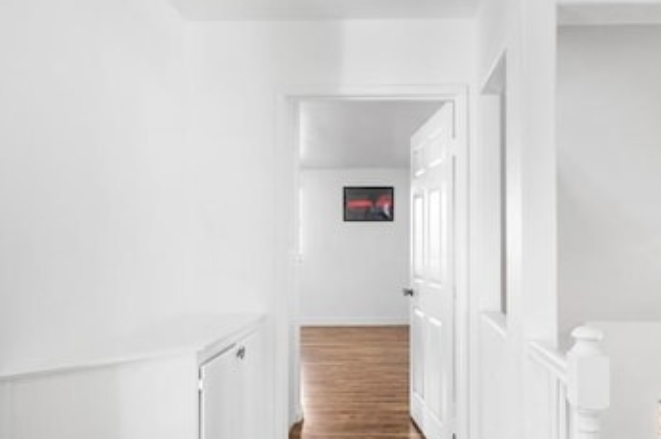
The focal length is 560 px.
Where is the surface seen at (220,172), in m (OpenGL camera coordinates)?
(-0.55, 0.23, -2.95)

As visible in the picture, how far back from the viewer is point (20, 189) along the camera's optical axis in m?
1.76

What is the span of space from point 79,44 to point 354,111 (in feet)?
9.68

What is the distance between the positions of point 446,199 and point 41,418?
6.67 ft

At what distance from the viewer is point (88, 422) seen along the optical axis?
69.2 inches

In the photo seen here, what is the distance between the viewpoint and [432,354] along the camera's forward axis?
10.5 ft

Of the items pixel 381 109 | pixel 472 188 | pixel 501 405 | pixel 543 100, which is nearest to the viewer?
pixel 543 100

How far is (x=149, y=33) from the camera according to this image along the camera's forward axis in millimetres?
2632

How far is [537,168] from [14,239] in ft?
5.19

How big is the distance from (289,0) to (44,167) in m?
1.39

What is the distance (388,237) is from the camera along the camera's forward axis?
8.01m

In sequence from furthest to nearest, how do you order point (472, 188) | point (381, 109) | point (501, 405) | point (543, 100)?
point (381, 109) → point (472, 188) → point (501, 405) → point (543, 100)

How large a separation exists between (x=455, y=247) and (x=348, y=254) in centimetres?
527

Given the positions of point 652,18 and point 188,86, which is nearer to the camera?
point 652,18

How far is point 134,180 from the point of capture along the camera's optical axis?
251cm

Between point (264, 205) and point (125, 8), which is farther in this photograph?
point (264, 205)

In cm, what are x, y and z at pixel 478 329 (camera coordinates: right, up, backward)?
(74, -55, -272)

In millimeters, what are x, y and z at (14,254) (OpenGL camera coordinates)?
(-910, -107, -1725)

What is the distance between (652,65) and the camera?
2116 millimetres

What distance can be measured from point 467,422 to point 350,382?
6.80 ft

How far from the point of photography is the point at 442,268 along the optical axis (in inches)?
119

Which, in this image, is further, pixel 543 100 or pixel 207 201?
pixel 207 201

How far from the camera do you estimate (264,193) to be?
2.91 meters
